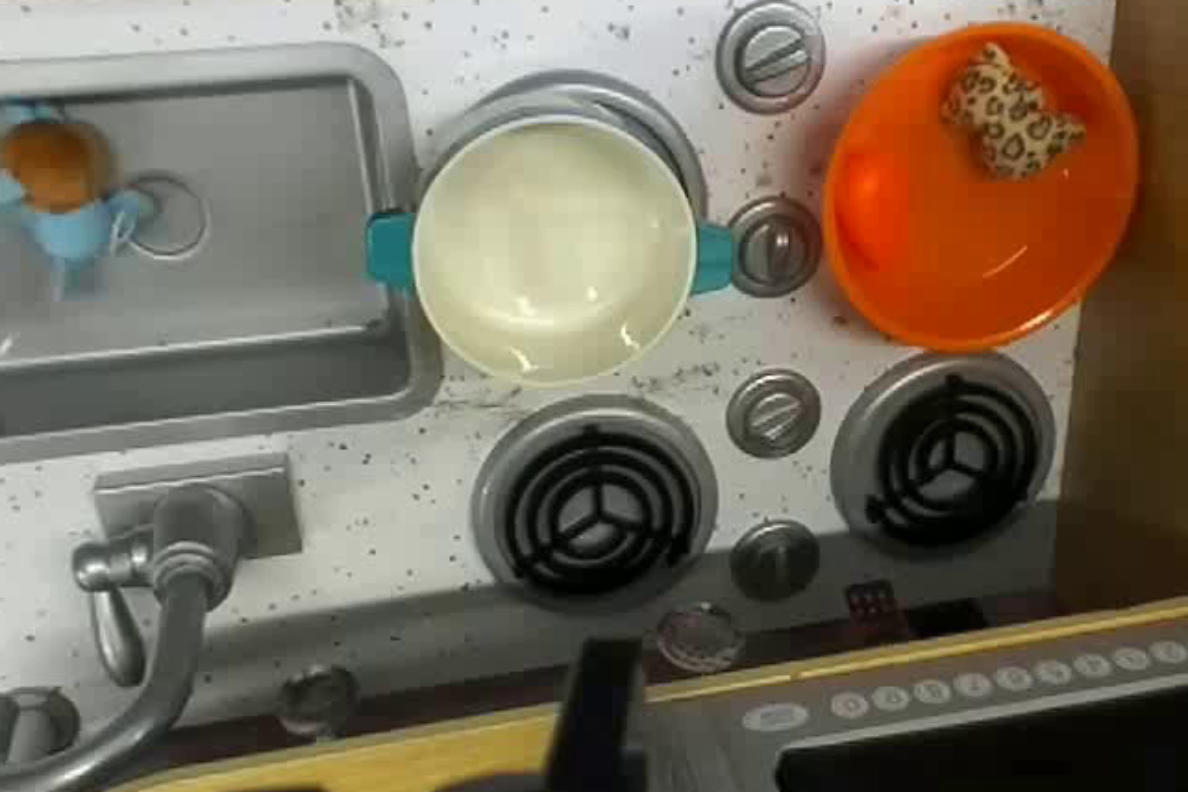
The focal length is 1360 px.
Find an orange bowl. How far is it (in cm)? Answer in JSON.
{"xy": [965, 258], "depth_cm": 70.5}
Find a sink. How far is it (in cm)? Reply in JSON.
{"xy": [293, 193], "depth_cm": 68.1}
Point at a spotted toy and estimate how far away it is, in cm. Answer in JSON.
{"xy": [1005, 111], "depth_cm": 66.5}
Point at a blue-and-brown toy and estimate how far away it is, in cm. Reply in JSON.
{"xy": [58, 193], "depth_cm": 63.2}
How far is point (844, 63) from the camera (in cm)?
65.6
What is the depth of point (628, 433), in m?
0.717
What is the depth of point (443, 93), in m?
0.621
